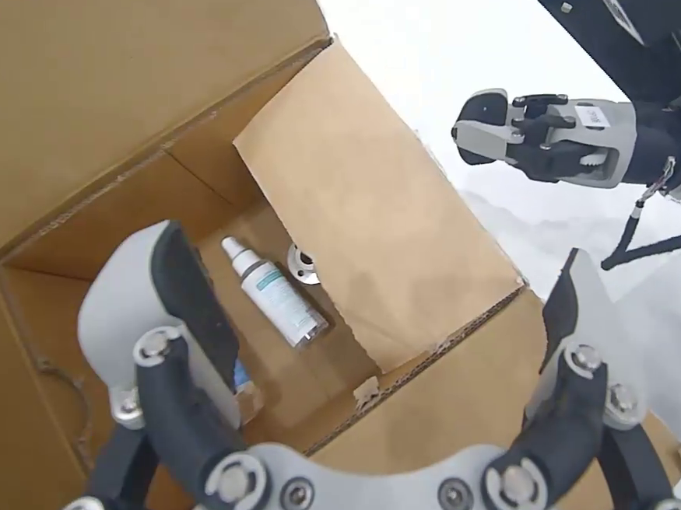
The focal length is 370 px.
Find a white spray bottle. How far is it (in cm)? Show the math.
Pixel: (275, 295)
Endpoints: (253, 302), (284, 275)
Span in pixels = sqrt((284 - 253)^2 + (302 - 275)^2) = 41 px
Physical span ≈ 4.1 cm
Distance = focal length * physical span / span in pixels = 370 * 4.1 / 41 = 37.0 cm
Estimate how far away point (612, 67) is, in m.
1.009
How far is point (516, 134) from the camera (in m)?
0.260
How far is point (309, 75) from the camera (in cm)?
28.0
